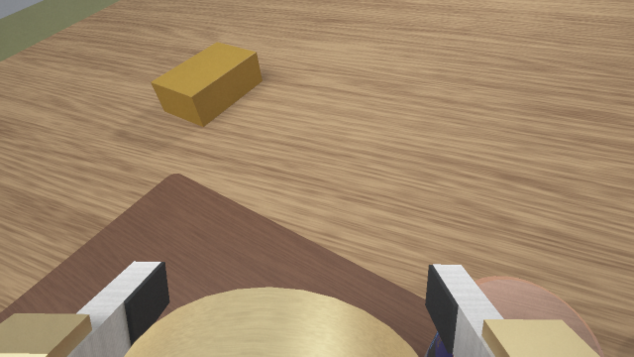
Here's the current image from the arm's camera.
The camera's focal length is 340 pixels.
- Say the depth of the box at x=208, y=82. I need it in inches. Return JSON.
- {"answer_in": 18.4}
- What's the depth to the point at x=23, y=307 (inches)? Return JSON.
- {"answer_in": 12.3}
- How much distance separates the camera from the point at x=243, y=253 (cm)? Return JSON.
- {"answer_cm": 33.7}
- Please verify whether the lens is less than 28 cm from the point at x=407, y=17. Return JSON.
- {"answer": false}
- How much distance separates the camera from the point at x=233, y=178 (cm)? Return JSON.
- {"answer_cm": 41.0}
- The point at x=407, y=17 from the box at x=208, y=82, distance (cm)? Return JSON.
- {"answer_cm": 44.0}
